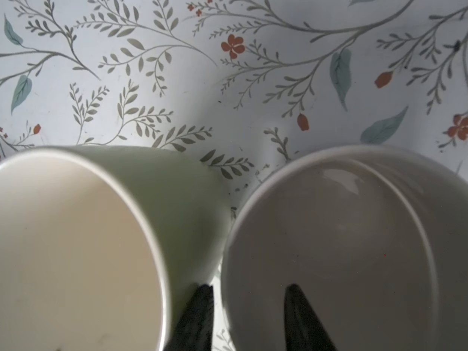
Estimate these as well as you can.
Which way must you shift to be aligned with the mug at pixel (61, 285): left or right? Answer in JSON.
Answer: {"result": "left"}
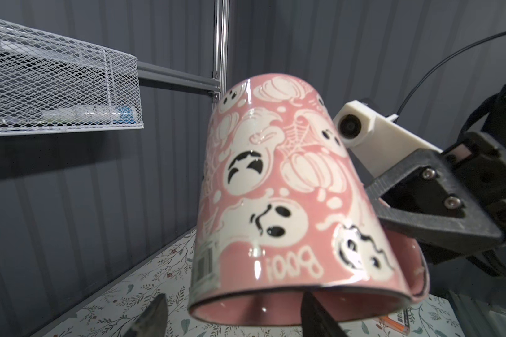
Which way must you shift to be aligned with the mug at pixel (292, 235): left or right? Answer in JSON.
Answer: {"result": "right"}
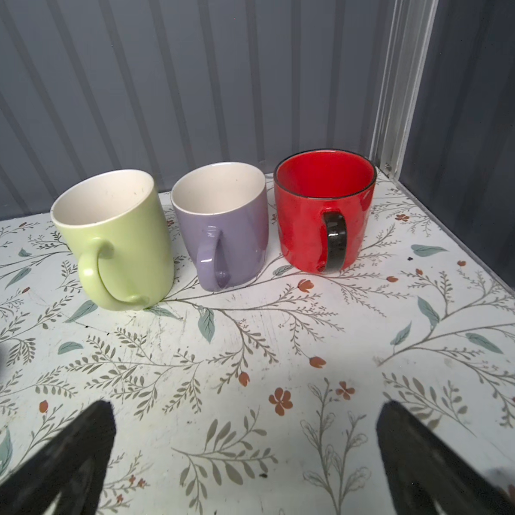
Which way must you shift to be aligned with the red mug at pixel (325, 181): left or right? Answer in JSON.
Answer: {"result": "right"}
